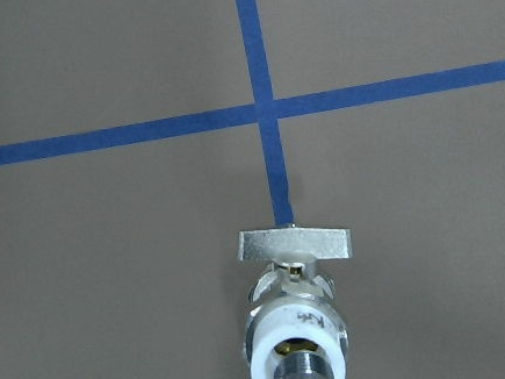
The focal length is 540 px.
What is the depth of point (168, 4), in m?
0.270
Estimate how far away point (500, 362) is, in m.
0.277
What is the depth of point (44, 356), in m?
0.286
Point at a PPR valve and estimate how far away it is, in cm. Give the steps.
Location: (294, 322)
Opposite edges: (248, 317), (337, 312)
Span in pixels = √((337 - 248)² + (317 - 312)²) = 89 px
Actual span ≈ 3.4 cm
Depth = focal length × actual span / span in pixels = 540 × 3.4 / 89 = 20.6 cm
